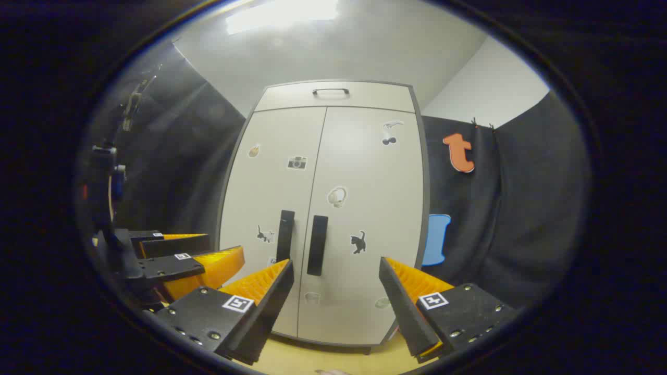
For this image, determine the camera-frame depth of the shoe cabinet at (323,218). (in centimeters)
~32.0 cm
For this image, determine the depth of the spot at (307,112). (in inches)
~16.9 in
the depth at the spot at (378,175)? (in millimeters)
~355 mm
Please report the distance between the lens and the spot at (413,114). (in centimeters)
~37.9 cm
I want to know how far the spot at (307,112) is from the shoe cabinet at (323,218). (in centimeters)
~34.3 cm
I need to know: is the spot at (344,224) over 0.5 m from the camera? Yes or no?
No
